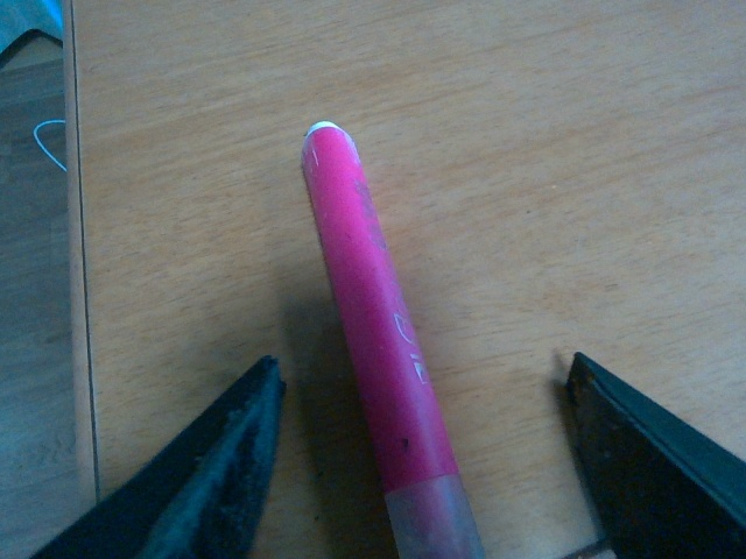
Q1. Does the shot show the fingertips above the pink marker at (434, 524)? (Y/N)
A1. Y

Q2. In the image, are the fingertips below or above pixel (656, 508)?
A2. above

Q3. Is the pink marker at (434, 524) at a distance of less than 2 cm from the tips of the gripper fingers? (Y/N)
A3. N

